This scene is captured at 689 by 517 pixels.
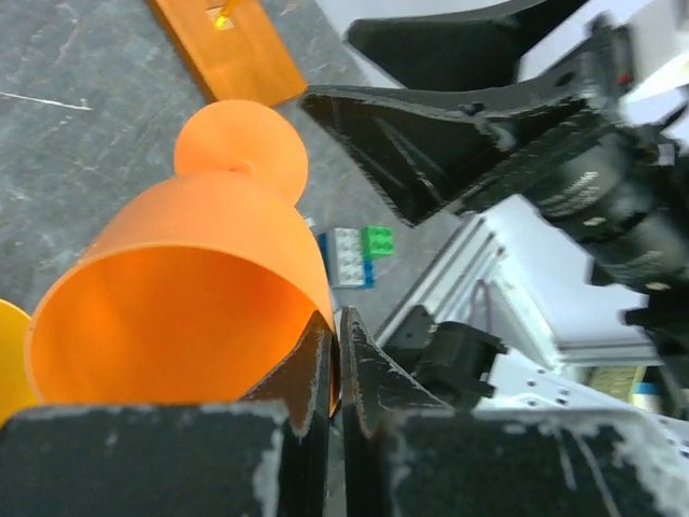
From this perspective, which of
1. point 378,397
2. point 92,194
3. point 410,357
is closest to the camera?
point 378,397

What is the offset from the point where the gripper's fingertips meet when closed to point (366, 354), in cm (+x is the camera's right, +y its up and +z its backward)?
(0.6, -0.2, 4.7)

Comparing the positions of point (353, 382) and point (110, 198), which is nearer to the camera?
point (353, 382)

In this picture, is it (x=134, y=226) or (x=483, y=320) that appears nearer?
(x=134, y=226)

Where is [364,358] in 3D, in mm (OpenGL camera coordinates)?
(4, -21, -100)

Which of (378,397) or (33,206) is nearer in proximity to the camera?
(378,397)

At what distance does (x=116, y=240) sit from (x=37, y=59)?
395 millimetres

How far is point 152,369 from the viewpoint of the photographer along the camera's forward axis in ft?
0.537

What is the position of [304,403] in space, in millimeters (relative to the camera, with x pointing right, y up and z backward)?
(-7, -24, -76)

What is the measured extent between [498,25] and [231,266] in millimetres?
170

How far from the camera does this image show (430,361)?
1.496ft

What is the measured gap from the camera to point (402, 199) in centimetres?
22.4

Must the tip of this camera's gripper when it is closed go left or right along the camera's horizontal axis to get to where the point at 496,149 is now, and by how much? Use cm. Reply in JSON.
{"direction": "right", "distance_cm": 6.1}

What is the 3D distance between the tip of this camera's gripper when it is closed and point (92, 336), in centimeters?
8.1

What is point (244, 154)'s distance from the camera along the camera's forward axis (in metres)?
0.252

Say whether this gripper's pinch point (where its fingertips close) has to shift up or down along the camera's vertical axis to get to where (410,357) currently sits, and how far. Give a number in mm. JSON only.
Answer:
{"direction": "down", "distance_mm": 94}

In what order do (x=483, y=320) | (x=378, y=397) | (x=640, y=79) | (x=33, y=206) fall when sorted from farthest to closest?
(x=483, y=320) > (x=33, y=206) > (x=640, y=79) > (x=378, y=397)

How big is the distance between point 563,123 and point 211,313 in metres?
0.148

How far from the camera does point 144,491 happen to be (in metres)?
0.030

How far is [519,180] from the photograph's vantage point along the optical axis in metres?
0.189

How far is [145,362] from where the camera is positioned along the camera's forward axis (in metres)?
0.164

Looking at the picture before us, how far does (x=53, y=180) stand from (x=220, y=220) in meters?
0.346

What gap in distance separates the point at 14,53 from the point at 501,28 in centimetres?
40.4

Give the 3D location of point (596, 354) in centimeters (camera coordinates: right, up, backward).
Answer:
(40.9, -15.6, -74.7)

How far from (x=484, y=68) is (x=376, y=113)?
0.081m

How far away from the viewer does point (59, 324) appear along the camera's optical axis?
0.135 m

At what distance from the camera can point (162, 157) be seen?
17.90 inches
